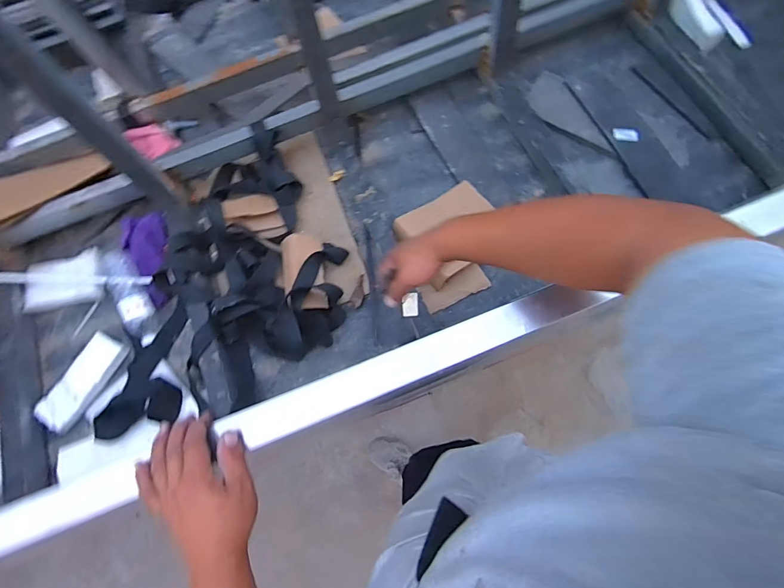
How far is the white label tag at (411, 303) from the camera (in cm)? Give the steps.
Endpoints: (410, 292), (410, 317)
Real span ≈ 5.1 cm
Apparent span = 317 − 292 = 25 px
Focal length ≈ 390 px
Depth = focal length × real span / apparent span = 390 × 5.1 / 25 = 79.6 cm
